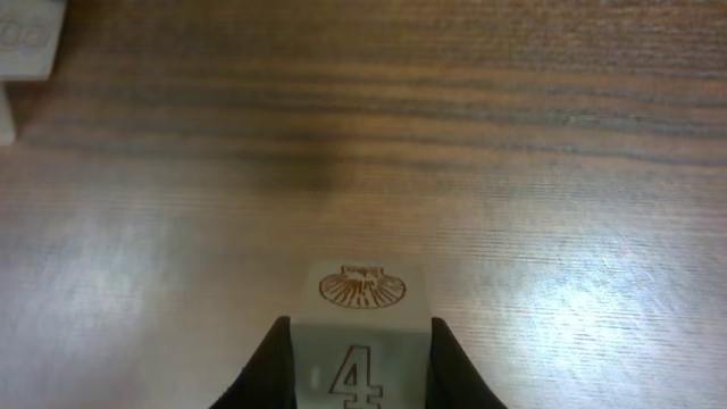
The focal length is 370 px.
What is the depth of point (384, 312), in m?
0.078
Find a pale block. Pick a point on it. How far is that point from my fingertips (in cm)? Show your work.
Where the fingertips would meet: pixel (359, 338), depth ≈ 9.5 cm
Pale block: pixel (361, 322), depth ≈ 7.4 cm
Forward = object depth - fingertip depth = 7.4 - 9.5 = -2.1 cm
Right of the fingertips ≈ 0.1 cm
Down from the fingertips ≈ -1.1 cm
Total distance = √(forward² + right² + down²) = √((-2.1)² + 0.1² + (-1.1)²) = 2.4 cm
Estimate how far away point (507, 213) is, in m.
0.147
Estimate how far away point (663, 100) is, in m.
0.129
